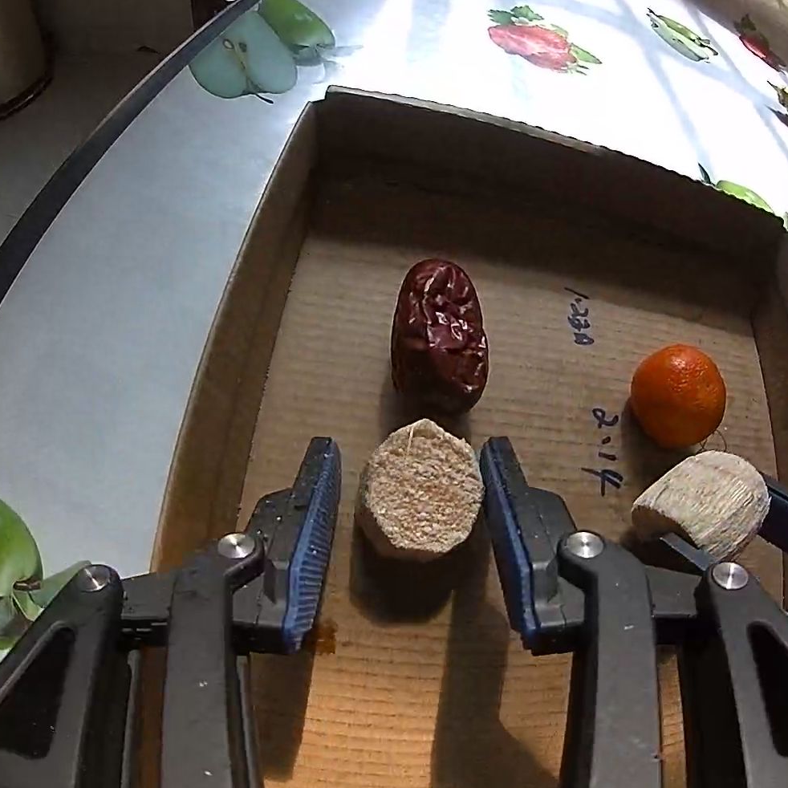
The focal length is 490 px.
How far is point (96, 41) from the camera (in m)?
1.213
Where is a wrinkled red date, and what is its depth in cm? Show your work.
Pixel: (439, 334)
Opposite edges: (439, 258), (439, 415)
Size in pixels = 415 - 258 = 157 px
Actual size ≈ 4.1 cm
Depth = focal length * actual size / size in pixels = 490 * 4.1 / 157 = 12.8 cm
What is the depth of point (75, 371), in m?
0.114
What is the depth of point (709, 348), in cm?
16.4
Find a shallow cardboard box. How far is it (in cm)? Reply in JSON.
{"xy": [261, 229], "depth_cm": 12.1}
